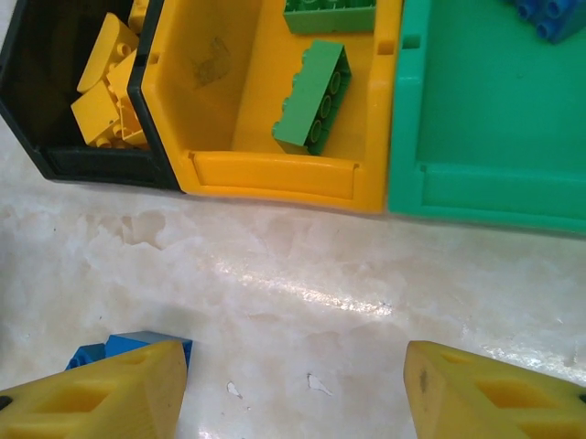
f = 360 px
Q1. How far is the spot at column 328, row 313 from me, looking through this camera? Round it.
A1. Roughly 21 cm.

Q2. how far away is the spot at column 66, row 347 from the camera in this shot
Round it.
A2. Roughly 26 cm.

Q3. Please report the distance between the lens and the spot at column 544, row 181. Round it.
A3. Roughly 15 cm.

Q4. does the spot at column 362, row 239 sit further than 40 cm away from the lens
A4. No.

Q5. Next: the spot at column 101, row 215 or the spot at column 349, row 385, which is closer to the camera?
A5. The spot at column 349, row 385.

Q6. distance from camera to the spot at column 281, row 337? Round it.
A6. Roughly 21 cm.

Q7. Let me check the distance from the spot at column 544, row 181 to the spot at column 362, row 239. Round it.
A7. Roughly 9 cm.

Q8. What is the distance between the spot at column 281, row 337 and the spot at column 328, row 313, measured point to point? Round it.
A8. Roughly 3 cm.

